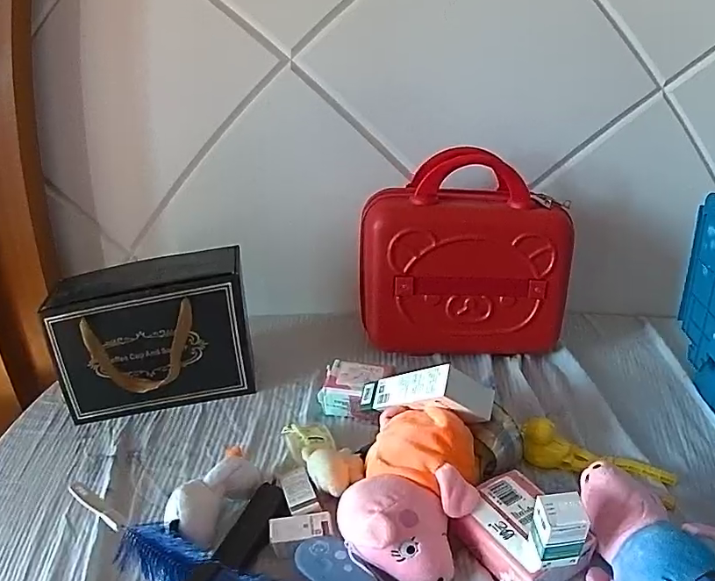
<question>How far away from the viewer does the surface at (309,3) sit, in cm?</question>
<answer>73.9 cm</answer>
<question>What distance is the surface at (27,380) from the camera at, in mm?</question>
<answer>866 mm</answer>
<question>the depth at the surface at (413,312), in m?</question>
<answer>0.742 m</answer>
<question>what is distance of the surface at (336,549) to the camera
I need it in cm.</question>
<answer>43.8 cm</answer>
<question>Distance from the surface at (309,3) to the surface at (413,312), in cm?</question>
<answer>49.8 cm</answer>
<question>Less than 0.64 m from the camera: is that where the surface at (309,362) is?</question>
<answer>nope</answer>
